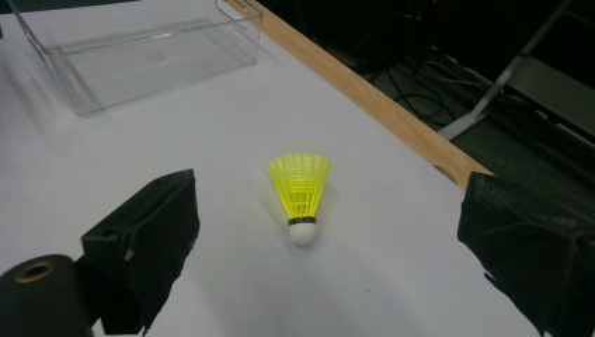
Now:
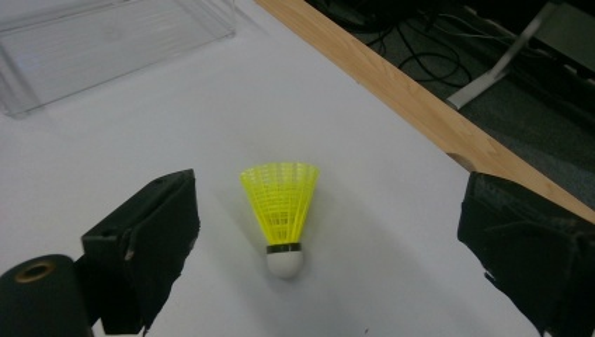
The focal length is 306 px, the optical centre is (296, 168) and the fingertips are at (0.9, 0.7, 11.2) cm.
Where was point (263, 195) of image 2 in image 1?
[288, 178]
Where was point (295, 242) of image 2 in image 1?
[312, 216]
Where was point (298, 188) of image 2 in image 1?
[315, 174]
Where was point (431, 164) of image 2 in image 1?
[421, 174]
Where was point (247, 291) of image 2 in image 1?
[271, 256]
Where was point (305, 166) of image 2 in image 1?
[321, 157]
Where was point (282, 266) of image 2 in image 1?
[302, 234]
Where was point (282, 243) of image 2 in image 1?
[302, 216]
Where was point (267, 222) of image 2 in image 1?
[290, 200]
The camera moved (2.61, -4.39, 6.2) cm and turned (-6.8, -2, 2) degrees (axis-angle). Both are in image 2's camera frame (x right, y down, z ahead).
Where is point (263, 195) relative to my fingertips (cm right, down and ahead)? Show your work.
Same point in image 1: (288, 178)
Lens distortion: small
Without the rotation = (288, 178) rotated by (6.8, 2, -2) degrees = (298, 142)
Shift in y = 142 − 195 = -53 px
Pixels from centre = 142 − 168 = -26 px
Depth = (focal length × move down − pixels from centre × move ahead) ÷ shift = (306 × (-4.39) − (-26) × 6.2) ÷ (-53) = (-1343.34 − (-161.2)) ÷ (-53) = -1182.14 ÷ (-53) = 22.3 cm
Right of the camera = (x − centre x) × depth ÷ focal length = (263 − 296) × 22.3 ÷ 306 = -2.4 cm
Down from the camera = (y − centre y) × depth ÷ focal length = (195 − 168) × 22.3 ÷ 306 = 2.0 cm
From the fingertips = (right, down, depth) − fingertips = (-2.4, 2.0, 22.3) − (0.9, 0.7, 11.2) = (-3.3, 1.3, 11.1) cm
Between the fingers? no
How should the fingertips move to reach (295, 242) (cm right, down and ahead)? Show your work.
Same point in image 1: (312, 216)
Lens distortion: small
Without the rotation = (312, 216) rotated by (6.8, 2, -2) degrees = (324, 179)
Shift in y = 179 − 242 = -63 px
Pixels from centre = 179 − 168 = 11 px
Depth = (focal length × move down − pixels from centre × move ahead) ÷ shift = (306 × (-4.39) − 11 × 6.2) ÷ (-63) = (-1343.34 − 68.2) ÷ (-63) = -1411.54 ÷ (-63) = 22.4 cm
Right of the camera = (x − centre x) × depth ÷ focal length = (295 − 296) × 22.4 ÷ 306 = -0.1 cm
Down from the camera = (y − centre y) × depth ÷ focal length = (242 − 168) × 22.4 ÷ 306 = 5.4 cm
From the fingertips = (right, down, depth) − fingertips = (-0.1, 5.4, 22.4) − (0.9, 0.7, 11.2) = (-1.0, 4.7, 11.2) cm
Between the fingers? no
